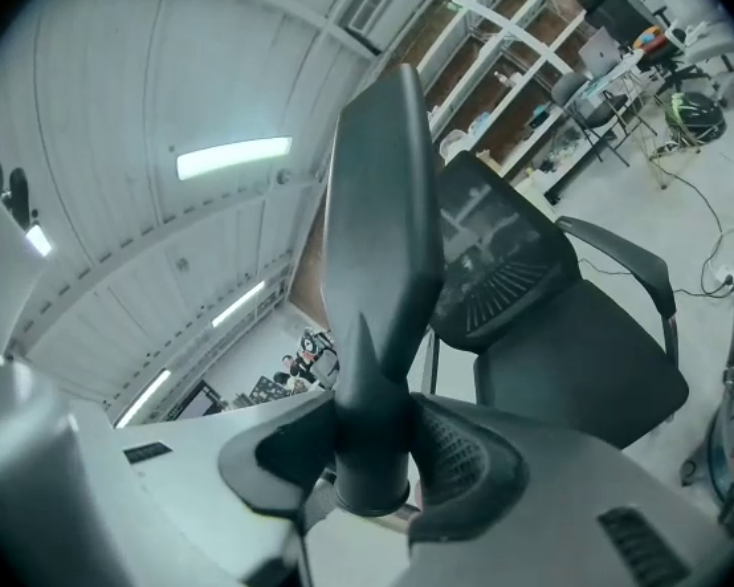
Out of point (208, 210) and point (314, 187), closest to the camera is point (208, 210).
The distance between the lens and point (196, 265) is 2.35 metres.
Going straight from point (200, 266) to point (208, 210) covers 1.00 metres.
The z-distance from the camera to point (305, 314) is 5.93 metres.
